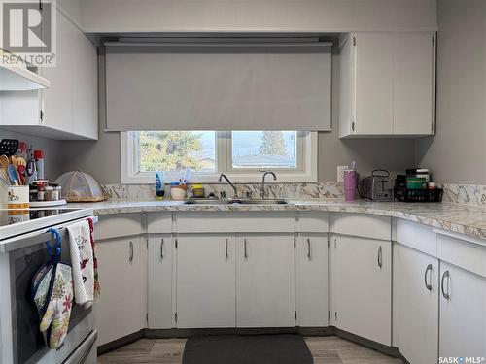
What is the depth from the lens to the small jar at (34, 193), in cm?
208.8
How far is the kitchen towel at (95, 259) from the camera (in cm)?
164.0
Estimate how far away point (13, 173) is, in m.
1.61
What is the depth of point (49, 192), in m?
2.14
